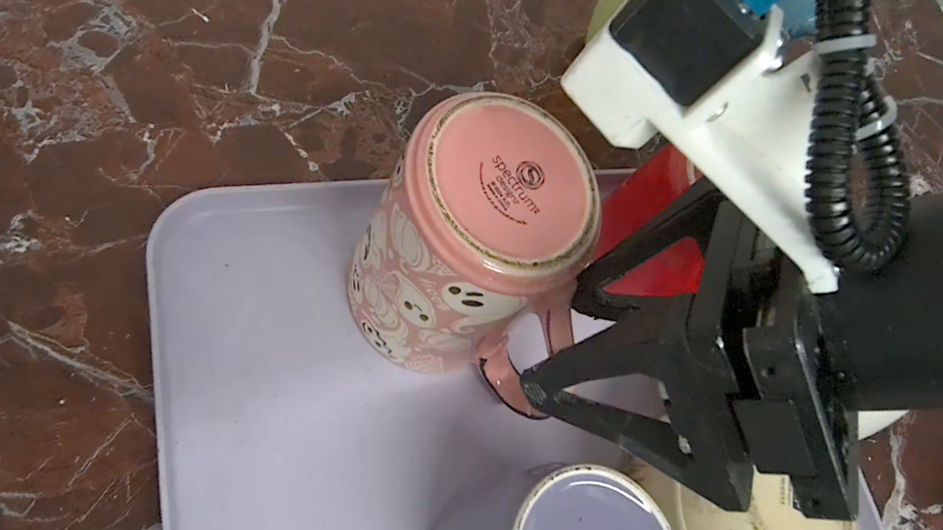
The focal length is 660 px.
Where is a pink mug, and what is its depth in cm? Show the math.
Location: (476, 243)
Edge pixels: (380, 201), (574, 277)
Apparent size = sqrt((574 - 380)^2 + (277 - 201)^2) = 208 px
True size: about 8.2 cm
Distance = focal length * true size / apparent size = 660 * 8.2 / 208 = 26.0 cm
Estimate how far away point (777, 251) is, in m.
0.194
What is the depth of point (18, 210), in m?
0.319
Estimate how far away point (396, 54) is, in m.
0.427
